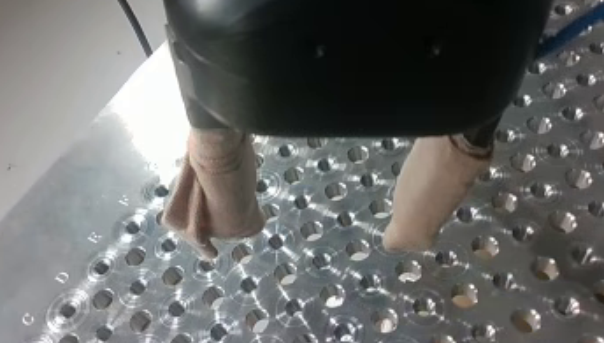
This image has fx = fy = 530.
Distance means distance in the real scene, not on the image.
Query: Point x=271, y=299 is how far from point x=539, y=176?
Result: 11.0 cm
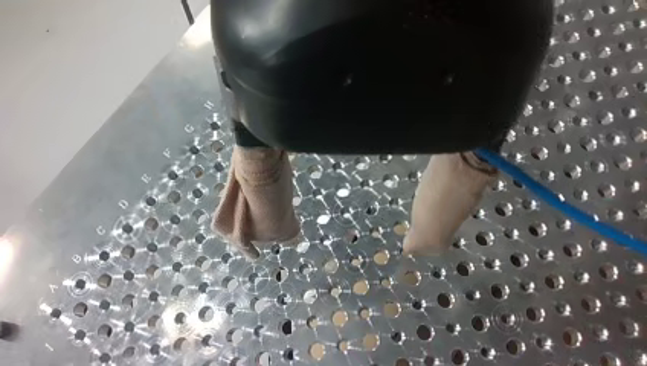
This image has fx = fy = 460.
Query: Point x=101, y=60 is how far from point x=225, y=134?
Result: 104.7 cm
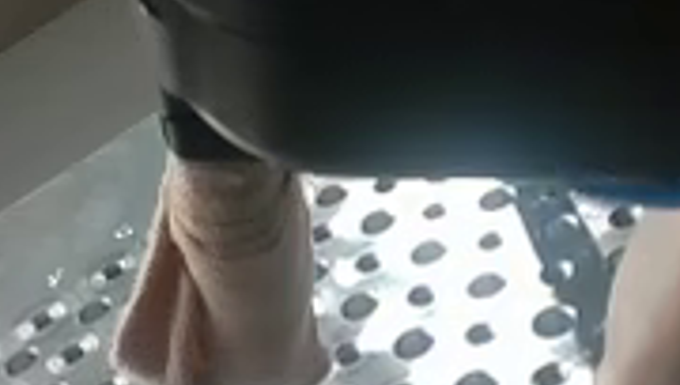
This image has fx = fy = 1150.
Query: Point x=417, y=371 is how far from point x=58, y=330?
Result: 9.8 cm
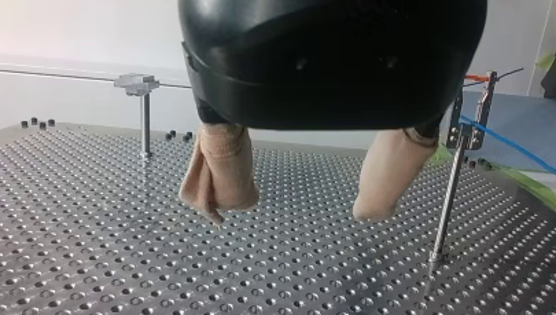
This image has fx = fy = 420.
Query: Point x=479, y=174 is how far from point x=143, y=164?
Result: 52.0 cm
